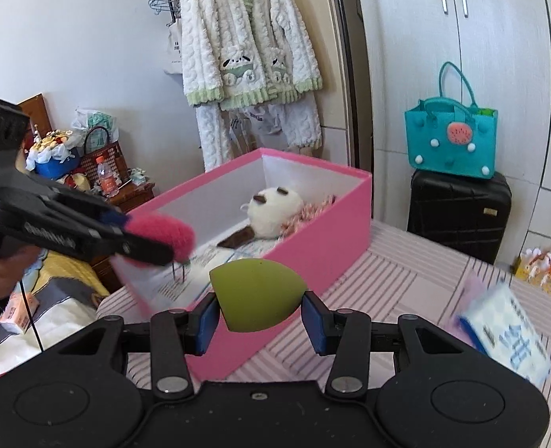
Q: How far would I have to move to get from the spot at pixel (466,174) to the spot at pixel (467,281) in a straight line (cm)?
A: 66.5
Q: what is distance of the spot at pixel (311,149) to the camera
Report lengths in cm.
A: 135.4
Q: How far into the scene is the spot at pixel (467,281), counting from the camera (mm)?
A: 280
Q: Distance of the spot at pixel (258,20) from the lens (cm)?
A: 93.4
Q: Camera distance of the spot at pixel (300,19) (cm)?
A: 99.1
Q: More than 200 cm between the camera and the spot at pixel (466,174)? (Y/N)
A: N
